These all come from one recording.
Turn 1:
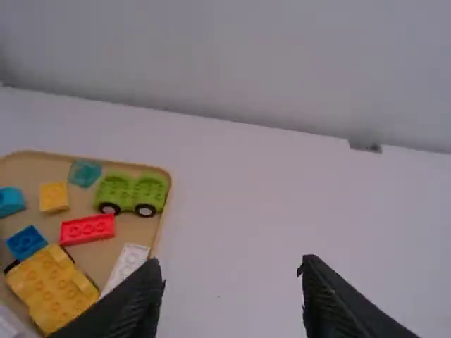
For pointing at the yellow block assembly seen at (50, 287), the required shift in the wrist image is down.
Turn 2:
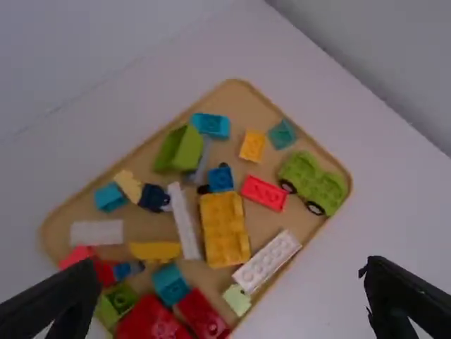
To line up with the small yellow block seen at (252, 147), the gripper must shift right.
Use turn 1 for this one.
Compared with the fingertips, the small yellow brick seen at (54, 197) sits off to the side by 0.239 m to the left.
